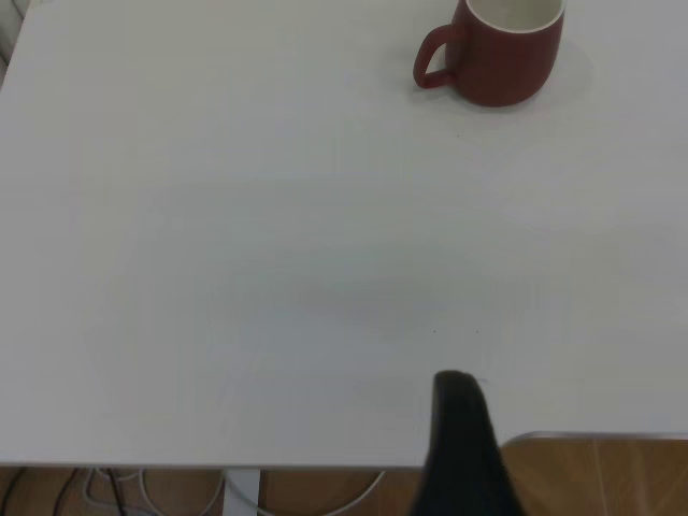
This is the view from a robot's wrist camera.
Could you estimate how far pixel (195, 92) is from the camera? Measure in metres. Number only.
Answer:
0.587
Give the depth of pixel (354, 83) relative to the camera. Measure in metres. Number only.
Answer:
0.589
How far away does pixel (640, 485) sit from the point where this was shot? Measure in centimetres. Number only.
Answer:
124.3
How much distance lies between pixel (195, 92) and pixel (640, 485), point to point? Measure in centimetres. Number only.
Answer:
109.9
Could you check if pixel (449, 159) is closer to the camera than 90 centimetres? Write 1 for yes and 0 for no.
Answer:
1
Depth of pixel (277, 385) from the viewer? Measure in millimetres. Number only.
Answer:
473
